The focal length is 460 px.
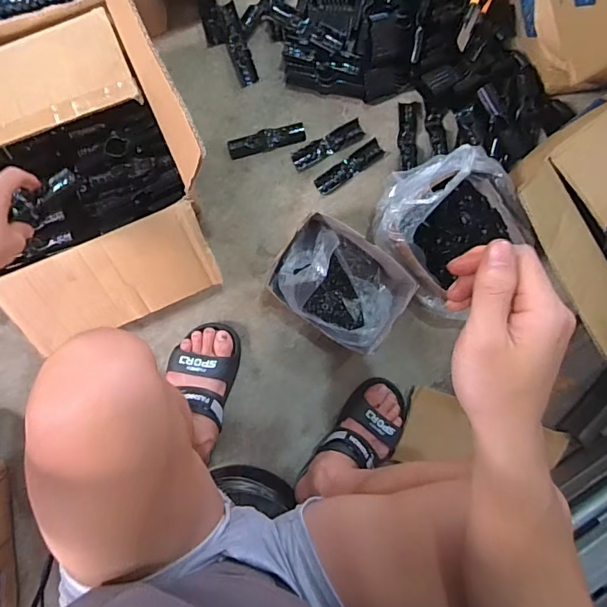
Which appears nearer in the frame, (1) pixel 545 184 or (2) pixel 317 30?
(1) pixel 545 184

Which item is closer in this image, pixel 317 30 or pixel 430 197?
pixel 430 197

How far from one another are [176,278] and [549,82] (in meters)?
0.69

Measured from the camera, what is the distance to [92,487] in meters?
0.37

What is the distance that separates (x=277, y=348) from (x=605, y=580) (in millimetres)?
729

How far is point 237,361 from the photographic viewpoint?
782 mm

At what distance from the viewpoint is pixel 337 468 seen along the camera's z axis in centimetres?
68.6

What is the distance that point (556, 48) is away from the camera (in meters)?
0.70

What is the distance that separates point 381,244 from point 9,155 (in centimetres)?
59.3

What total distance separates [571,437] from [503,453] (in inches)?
25.23

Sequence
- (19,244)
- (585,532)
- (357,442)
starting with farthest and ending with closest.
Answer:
(585,532) → (357,442) → (19,244)

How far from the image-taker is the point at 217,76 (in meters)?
0.78

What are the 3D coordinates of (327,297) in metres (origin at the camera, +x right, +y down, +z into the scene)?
(0.041, -0.010, 0.786)

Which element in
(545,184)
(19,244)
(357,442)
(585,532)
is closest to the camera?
(19,244)

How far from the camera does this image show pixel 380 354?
838 mm

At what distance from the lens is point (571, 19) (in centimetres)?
64.6

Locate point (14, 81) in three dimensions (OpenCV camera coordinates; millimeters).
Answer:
(-383, -294, 612)

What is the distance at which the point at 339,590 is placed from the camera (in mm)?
494

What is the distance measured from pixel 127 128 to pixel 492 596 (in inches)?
27.38

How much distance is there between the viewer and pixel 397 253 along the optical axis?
72.3 centimetres

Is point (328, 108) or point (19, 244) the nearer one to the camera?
point (19, 244)

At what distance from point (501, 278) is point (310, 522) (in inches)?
16.55

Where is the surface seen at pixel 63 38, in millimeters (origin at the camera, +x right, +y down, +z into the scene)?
(-324, -357, 623)
